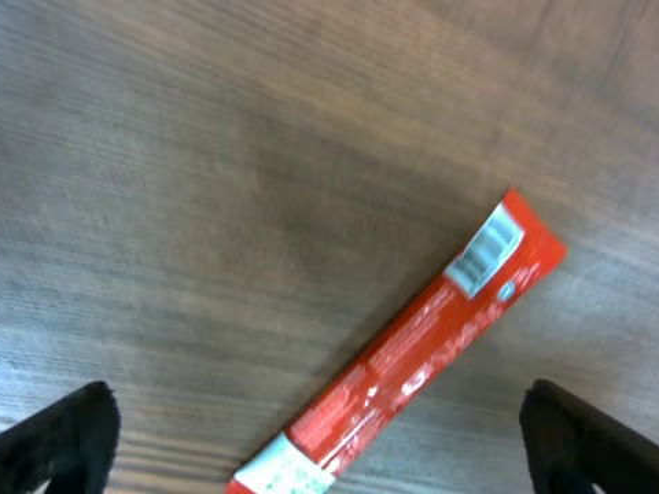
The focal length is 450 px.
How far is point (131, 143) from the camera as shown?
5.20 inches

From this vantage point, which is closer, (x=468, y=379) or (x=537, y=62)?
(x=537, y=62)

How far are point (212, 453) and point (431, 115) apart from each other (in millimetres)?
145

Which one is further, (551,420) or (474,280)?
(474,280)

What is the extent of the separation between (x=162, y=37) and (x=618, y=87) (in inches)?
6.54

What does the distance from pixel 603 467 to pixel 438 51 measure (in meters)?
0.13

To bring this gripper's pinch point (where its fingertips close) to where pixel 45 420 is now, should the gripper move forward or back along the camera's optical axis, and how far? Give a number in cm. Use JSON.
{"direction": "back", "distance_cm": 2.2}

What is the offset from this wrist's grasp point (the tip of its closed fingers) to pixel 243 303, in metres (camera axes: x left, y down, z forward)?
(0.027, -0.014, 0.057)

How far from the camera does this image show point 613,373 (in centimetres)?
20.7

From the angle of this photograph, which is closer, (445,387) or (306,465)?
(306,465)

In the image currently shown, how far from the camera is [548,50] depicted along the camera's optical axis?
6.35 inches

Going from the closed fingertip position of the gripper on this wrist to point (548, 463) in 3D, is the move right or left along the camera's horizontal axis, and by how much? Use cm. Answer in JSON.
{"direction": "right", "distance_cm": 4.5}

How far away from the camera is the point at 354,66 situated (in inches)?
5.69

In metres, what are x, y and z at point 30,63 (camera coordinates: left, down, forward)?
(0.083, -0.051, 0.121)

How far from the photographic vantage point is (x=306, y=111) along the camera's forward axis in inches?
5.65

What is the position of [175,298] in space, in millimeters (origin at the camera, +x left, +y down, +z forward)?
(51, 17, 146)

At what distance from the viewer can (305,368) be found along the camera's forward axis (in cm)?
16.4

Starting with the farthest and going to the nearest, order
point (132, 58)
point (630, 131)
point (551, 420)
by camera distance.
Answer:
point (630, 131) > point (132, 58) > point (551, 420)

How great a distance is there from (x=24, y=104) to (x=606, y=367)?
9.71 inches

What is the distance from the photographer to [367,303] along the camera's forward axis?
16.5 cm

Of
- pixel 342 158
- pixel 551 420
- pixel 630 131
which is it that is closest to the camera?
pixel 551 420

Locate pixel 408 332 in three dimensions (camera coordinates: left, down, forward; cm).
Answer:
(-2.8, 3.1, 16.1)

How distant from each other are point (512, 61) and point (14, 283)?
0.18 metres

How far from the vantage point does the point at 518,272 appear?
16.6 centimetres

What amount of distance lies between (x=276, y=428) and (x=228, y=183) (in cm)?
9.3

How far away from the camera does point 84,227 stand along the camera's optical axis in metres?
0.13

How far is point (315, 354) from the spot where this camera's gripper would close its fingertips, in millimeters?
69
